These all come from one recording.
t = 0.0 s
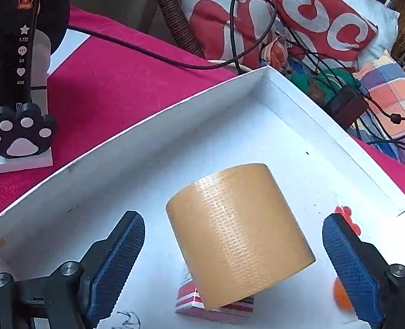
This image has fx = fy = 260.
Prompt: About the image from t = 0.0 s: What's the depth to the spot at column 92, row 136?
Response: 7.2 in

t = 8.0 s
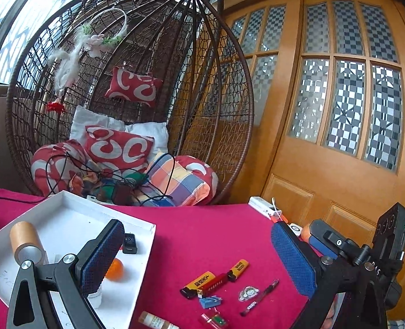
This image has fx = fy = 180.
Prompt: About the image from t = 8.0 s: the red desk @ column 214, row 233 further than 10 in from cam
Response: Yes

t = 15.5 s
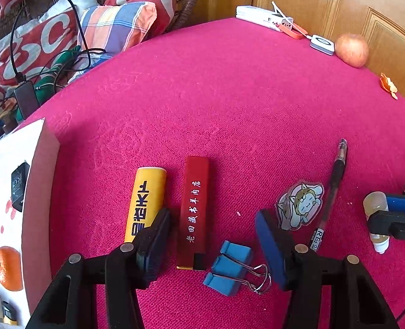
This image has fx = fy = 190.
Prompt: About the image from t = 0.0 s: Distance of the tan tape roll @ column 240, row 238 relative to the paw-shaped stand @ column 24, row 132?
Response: 4.9 in

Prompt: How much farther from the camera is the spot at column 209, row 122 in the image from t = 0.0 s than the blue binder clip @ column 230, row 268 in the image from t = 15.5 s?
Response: 5.5 in

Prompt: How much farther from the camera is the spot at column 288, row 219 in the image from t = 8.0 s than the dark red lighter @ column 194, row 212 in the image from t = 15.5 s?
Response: 22.6 in

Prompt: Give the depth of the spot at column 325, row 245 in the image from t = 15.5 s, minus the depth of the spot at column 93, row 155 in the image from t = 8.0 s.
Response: -23.3 in

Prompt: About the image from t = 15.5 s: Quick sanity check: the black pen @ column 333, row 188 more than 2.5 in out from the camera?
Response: Yes

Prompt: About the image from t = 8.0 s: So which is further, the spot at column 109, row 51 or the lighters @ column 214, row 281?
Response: The spot at column 109, row 51

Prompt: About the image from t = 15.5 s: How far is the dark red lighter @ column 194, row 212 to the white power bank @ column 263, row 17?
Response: 19.4 in

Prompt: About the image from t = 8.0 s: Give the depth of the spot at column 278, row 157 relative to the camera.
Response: 31.0 in

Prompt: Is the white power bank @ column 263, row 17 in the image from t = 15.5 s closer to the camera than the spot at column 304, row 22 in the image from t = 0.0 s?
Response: Yes

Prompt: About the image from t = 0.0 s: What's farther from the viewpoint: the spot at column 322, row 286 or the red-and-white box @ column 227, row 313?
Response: The spot at column 322, row 286

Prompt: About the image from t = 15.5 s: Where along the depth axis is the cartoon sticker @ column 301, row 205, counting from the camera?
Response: 4.4 in

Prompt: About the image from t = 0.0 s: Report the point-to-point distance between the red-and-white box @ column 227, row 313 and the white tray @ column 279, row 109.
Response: 9.3 in

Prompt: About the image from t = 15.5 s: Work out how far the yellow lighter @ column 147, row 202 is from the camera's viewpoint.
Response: 4.7 in

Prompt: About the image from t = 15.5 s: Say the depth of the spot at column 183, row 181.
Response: 5.5 in

